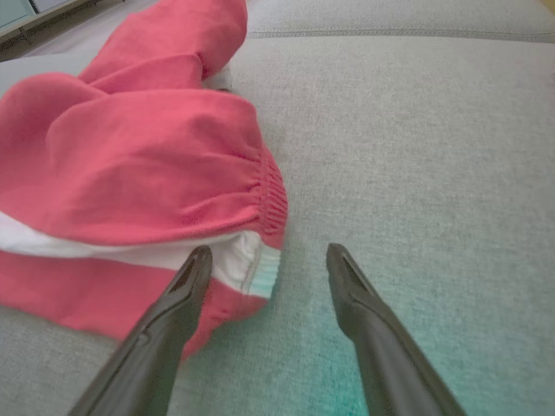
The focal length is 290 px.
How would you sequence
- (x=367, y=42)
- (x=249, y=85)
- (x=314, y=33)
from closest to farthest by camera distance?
(x=249, y=85) → (x=367, y=42) → (x=314, y=33)

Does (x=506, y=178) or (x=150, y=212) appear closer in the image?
(x=150, y=212)

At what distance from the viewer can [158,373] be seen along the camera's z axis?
0.202 ft

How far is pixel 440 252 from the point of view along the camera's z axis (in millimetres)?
129

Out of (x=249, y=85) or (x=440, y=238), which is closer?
(x=440, y=238)

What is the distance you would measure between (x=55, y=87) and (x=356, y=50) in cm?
25.3

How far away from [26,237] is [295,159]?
14.2 cm

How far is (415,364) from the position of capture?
6.0 cm

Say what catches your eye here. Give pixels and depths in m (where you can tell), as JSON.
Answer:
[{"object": "garment", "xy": [96, 156], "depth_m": 0.108}, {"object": "elastic waistband", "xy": [270, 201]}]

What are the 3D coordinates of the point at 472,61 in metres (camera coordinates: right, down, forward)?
(0.165, -0.124, 0.253)

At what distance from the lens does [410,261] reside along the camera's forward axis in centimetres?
12.7

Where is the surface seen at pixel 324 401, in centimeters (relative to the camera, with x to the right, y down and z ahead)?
(1.7, 7.1, 9.9)

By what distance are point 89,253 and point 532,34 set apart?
0.62m

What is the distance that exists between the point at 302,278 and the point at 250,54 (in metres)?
0.25

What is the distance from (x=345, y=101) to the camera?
21.1 centimetres

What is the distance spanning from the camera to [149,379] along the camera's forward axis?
0.191ft

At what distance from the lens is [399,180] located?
157 mm

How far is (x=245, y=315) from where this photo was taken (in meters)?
0.11
